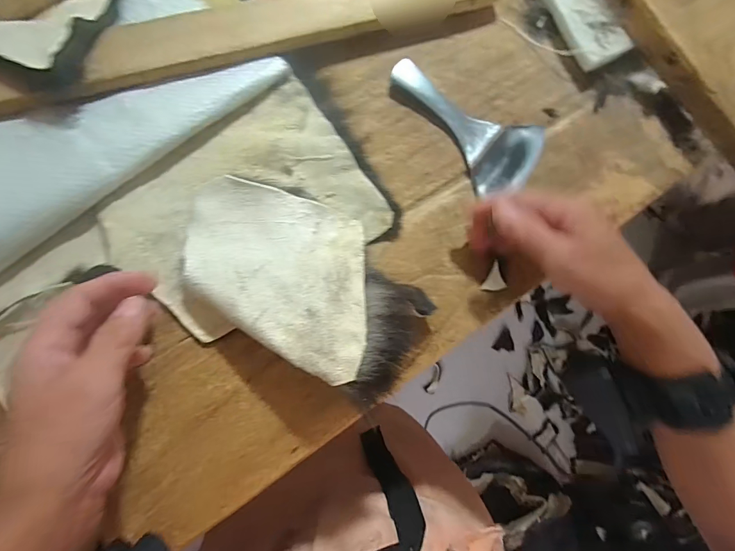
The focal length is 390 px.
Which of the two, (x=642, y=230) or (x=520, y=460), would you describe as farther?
(x=642, y=230)

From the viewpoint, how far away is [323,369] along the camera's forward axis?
24.3cm

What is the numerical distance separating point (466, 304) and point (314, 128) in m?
0.182

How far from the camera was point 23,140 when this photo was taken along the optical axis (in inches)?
10.30

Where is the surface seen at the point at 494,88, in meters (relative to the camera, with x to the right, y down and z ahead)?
(0.111, -0.163, 0.338)

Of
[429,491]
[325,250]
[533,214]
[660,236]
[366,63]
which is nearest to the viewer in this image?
[533,214]

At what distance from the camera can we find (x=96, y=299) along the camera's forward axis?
221 mm

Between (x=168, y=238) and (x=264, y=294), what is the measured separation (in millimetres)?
85

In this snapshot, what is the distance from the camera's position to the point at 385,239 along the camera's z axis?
0.306m

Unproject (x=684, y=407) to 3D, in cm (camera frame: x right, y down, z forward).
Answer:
(19.7, 8.2, 24.1)

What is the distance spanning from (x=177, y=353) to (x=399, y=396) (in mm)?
1015

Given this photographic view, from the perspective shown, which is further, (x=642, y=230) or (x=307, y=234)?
(x=642, y=230)

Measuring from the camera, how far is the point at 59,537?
178mm

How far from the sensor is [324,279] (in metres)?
0.271

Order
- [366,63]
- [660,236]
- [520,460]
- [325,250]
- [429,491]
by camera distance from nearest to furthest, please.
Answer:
[325,250]
[366,63]
[429,491]
[520,460]
[660,236]

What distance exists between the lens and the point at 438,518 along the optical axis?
14.94 inches

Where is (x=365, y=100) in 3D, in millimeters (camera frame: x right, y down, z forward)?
(-2, -144, 318)

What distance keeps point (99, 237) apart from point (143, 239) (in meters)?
0.028

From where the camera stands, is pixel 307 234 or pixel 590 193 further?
pixel 590 193

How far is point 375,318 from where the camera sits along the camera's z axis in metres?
0.251

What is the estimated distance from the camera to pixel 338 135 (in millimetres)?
302

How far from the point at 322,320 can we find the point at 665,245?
1.622 metres

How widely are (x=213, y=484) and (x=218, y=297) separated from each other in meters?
0.131
